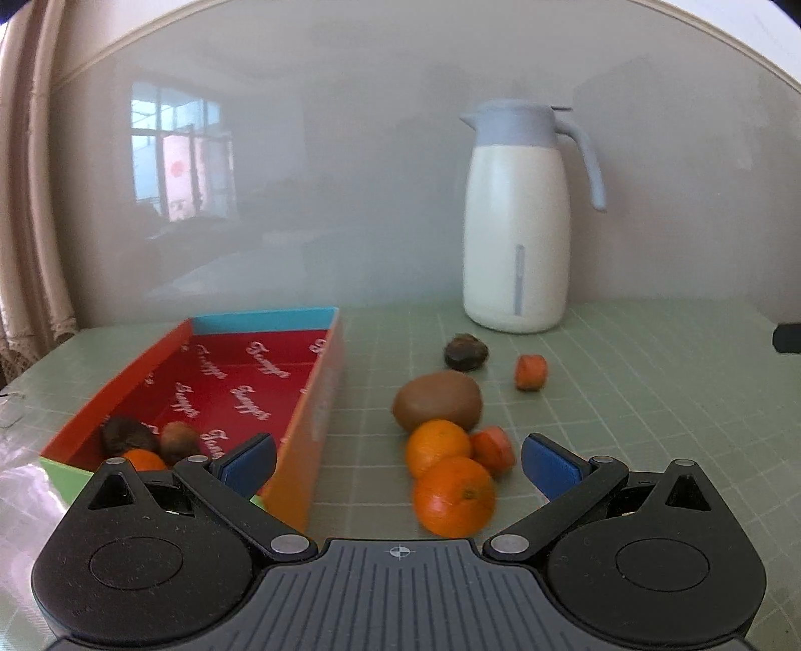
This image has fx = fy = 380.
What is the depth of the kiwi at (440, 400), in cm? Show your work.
Actual size ≈ 6.0 cm
Endpoints: (393, 402), (482, 400)
Apparent size = √((482 − 393)² + (402 − 400)²) = 89 px
Depth = focal length × actual size / apparent size = 380 × 6.0 / 89 = 25.6 cm
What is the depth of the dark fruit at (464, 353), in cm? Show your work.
Actual size ≈ 3.9 cm
Endpoints: (447, 342), (481, 365)
Apparent size = √((481 − 447)² + (365 − 342)²) = 41 px
Depth = focal length × actual size / apparent size = 380 × 3.9 / 41 = 36.1 cm
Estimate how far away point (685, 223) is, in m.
0.465
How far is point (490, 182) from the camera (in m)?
0.368
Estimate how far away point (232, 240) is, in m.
0.511
